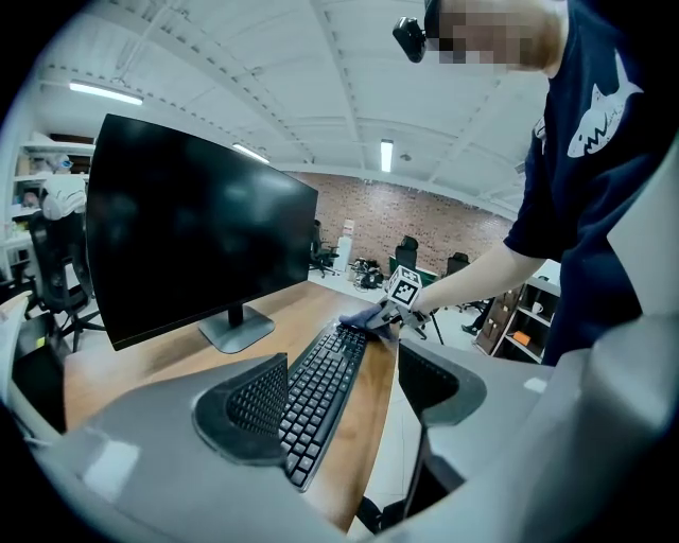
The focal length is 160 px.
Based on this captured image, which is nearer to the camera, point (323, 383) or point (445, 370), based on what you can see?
point (445, 370)

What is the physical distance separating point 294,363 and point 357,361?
0.15m

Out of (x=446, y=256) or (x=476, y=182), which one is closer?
(x=476, y=182)

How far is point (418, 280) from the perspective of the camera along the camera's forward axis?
1.256 ft

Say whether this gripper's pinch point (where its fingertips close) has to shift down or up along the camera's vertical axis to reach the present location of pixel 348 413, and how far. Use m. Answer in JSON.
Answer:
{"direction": "down", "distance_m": 0.228}

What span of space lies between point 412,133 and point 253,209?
311.3 cm

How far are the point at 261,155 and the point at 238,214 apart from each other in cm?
475.0

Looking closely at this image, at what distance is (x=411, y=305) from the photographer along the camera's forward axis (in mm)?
374

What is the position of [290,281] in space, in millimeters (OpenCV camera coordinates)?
(-181, 50, 556)

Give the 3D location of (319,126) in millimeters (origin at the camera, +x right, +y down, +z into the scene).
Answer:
(-401, -2707, 2473)

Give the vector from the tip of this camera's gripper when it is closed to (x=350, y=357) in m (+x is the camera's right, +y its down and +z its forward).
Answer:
(0.017, 0.179, 0.269)

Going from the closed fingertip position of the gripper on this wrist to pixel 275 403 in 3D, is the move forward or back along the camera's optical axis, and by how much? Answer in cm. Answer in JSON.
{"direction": "back", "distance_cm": 2.8}

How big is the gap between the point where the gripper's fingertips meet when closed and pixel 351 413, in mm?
268

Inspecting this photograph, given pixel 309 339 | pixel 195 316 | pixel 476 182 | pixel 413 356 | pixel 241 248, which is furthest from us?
pixel 476 182

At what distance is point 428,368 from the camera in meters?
0.08

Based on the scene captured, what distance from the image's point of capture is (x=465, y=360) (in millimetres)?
64

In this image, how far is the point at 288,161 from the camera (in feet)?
13.79

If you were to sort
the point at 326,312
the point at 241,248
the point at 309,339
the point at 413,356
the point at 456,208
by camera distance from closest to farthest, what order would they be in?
the point at 413,356 → the point at 241,248 → the point at 309,339 → the point at 326,312 → the point at 456,208

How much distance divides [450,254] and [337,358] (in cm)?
447.7

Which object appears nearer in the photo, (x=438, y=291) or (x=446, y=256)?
(x=438, y=291)

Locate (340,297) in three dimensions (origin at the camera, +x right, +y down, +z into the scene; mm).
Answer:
(-4, 146, 773)

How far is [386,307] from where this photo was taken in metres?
0.42

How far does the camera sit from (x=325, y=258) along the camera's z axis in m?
3.41

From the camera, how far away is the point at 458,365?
6.1 centimetres

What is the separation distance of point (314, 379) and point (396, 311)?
0.26 metres

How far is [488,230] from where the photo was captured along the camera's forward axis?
132.27 inches

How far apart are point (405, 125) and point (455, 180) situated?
204.9 cm
